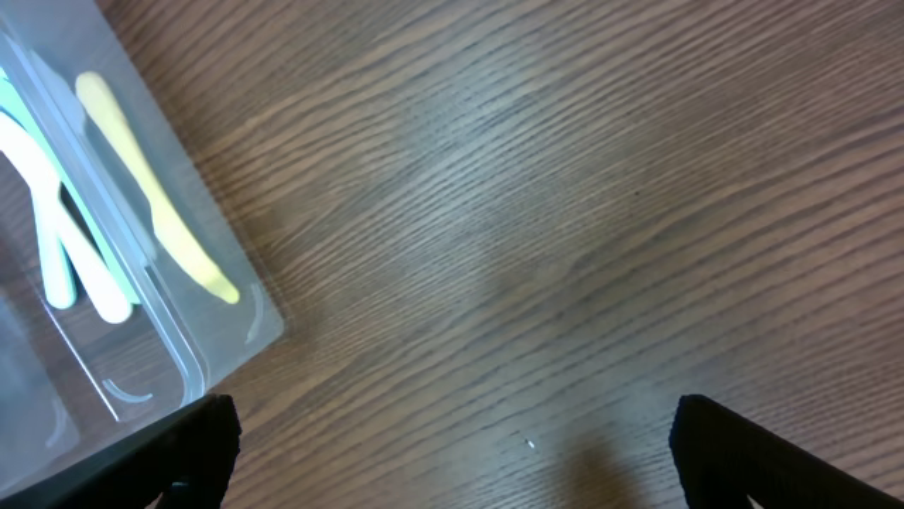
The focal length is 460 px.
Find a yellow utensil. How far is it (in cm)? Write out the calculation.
Pixel: (174, 235)
Edge pixels: (78, 76), (217, 296)
Span in the image = sqrt((217 - 78)^2 + (296 - 76)^2) = 260 px
Physical span ≈ 17.2 cm
Distance = focal length * physical span / span in the image = 460 * 17.2 / 260 = 30.4 cm
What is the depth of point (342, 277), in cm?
28.7
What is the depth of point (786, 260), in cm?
23.9
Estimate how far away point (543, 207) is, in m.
0.259
